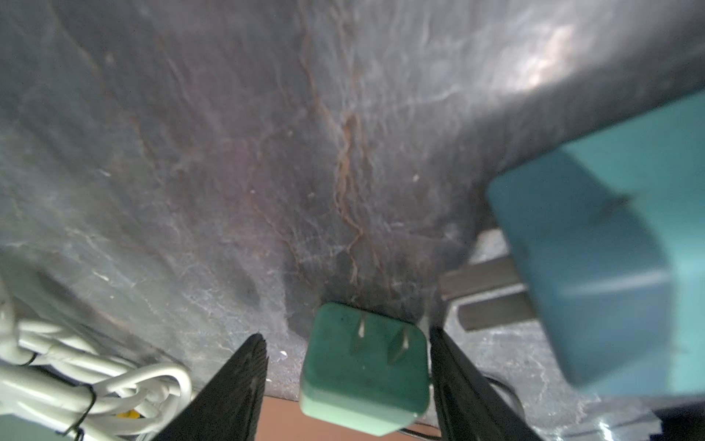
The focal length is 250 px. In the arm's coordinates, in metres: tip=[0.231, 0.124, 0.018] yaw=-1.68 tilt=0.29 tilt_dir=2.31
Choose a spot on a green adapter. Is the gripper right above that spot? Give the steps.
Green adapter: at (364, 366)
Spot straight below the gripper: (348, 354)
Offset right in the picture ≈ 0.007 m
Offset up in the picture ≈ 0.010 m (measured parallel to the ground, though from here the point appears below the landing spot)
Picture right, in the arm's axes = (cos(yaw), sin(yaw)) = (cos(-1.68), sin(-1.68)) = (-0.109, -0.994)
Picture up, in the arm's axes = (-sin(yaw), cos(yaw)) = (0.994, -0.109)
Move = offset right × picture right + offset up × picture up = 0.007 × (-0.109, -0.994) + 0.010 × (0.994, -0.109) = (0.009, -0.008) m
Target = tip + move = (0.231, 0.124) + (0.009, -0.008) = (0.240, 0.116) m
Length of the move = √(0.009² + (-0.008)²) = 0.012 m
Lined up (within 0.02 m)? 0.012 < 0.02, so yes
